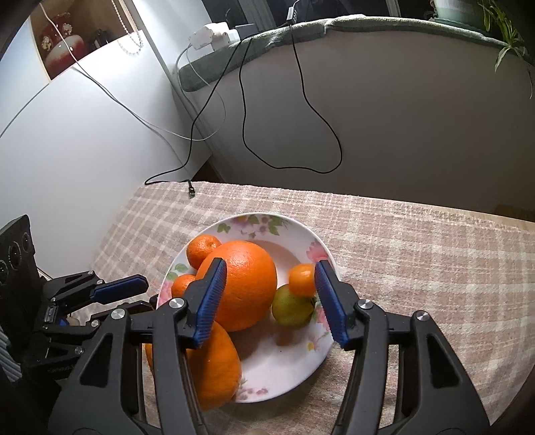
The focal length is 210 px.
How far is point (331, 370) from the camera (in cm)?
12.2
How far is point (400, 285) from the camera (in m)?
0.146
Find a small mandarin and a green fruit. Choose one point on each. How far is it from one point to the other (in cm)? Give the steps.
Small mandarin: at (301, 279), depth ~ 13.2 cm
Green fruit: at (291, 310), depth ~ 13.6 cm
Difference in the image plane ~ 2.6 cm
Depth difference = 13.6 - 13.2 = 0.4 cm
Straight-line distance = sqrt(difference in the image plane**2 + depth difference**2) = sqrt(2.6**2 + 0.4**2) = 2.6 cm
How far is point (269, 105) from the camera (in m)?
0.447
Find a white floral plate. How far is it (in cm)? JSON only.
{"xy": [301, 241], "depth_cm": 17.9}
